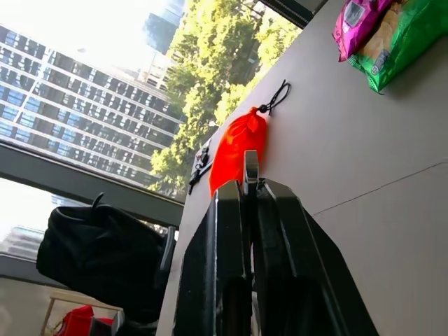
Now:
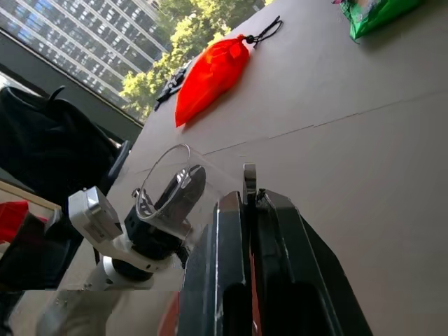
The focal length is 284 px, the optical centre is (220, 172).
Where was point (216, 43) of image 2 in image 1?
[233, 122]
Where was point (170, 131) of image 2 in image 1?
hidden
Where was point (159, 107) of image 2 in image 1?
[193, 190]
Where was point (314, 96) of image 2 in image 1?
[354, 162]
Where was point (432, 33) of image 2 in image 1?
out of view
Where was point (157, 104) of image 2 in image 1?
[190, 187]
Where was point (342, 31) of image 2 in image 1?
[360, 82]
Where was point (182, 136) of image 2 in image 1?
hidden
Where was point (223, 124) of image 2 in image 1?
hidden
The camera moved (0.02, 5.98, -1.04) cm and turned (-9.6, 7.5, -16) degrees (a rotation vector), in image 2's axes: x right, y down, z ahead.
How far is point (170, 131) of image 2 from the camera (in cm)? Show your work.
In image 1: hidden, so can't triangulate
Depth by eye: about 61.7 cm
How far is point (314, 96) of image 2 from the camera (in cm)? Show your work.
In image 1: (354, 162)
Lens distortion: small
Without the rotation = (354, 162) rotated by (9.6, -7.5, 16) degrees = (316, 147)
Parallax in y = 147 - 96 = 51 px
Pixels from centre = 147 - 172 = -25 px
Depth = (focal length * move down - pixels from centre * move ahead) / parallax = (284 * 5.98 - (-25) * (-1.04)) / 51 = (1698.32 - 26) / 51 = 1672.32 / 51 = 32.8 cm
